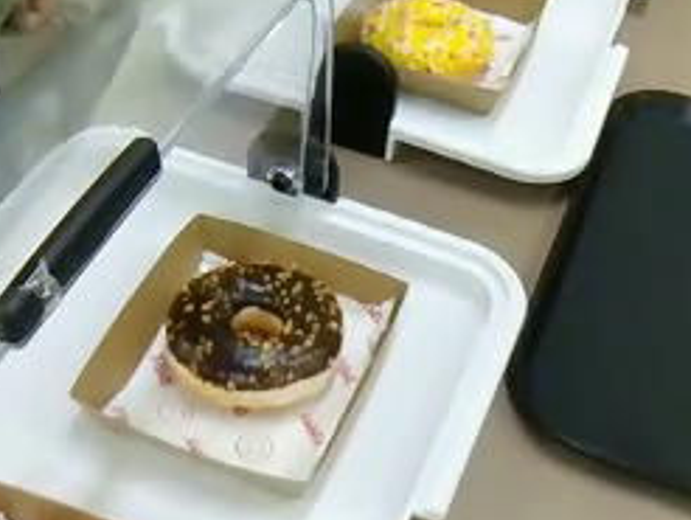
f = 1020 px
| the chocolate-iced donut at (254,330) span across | 3.5 inches. |
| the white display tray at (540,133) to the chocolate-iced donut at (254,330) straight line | 11.0 inches. |
